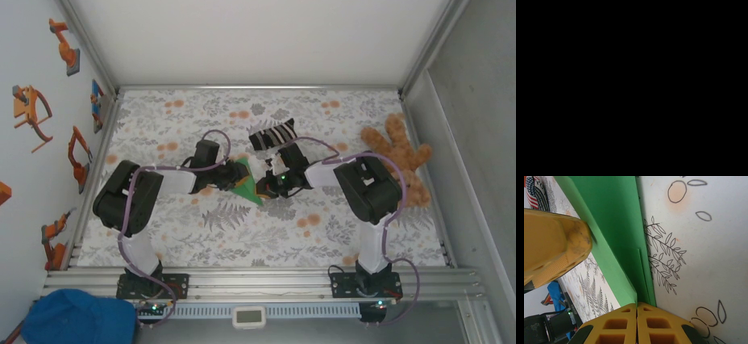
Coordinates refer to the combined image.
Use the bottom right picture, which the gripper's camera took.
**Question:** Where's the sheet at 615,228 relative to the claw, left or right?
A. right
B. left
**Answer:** B

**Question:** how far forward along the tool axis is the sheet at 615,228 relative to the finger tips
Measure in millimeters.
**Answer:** 16 millimeters

